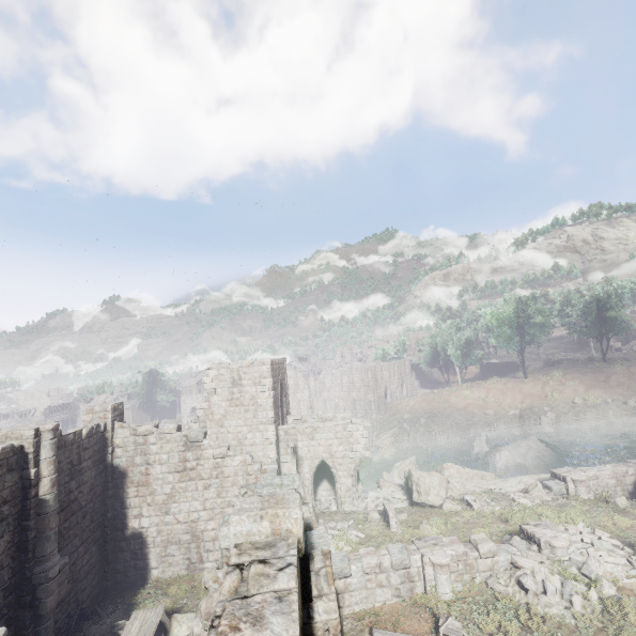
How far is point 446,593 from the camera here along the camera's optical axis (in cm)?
1232

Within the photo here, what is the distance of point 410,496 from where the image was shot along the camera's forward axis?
21.5 metres

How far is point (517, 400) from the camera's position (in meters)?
45.9

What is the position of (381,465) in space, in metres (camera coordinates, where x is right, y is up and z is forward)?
(6.94, -16.25, 37.47)

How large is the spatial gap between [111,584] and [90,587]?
4.33ft

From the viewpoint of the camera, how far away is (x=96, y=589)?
15.6m

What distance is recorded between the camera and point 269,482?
589 centimetres

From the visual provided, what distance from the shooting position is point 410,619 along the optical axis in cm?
1170

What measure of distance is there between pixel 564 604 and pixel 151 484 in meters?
17.3

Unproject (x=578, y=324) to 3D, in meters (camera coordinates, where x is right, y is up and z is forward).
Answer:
(60.65, -1.74, 78.37)

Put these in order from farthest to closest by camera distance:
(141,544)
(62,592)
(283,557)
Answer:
(141,544)
(62,592)
(283,557)

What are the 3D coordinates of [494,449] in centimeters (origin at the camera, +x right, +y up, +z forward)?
(1783, -1337, 3433)

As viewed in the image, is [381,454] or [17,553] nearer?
[17,553]

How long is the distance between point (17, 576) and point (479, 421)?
146ft

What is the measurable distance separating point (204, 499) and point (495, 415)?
40.1 m

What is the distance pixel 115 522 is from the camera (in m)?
16.7

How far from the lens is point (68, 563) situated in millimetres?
13949

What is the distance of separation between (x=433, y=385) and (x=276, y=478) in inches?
2634

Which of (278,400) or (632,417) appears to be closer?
(278,400)

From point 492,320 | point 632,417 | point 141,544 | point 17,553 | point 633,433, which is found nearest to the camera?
point 17,553

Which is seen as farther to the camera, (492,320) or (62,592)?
(492,320)

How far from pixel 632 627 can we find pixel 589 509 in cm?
759

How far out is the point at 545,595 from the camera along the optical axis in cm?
1129
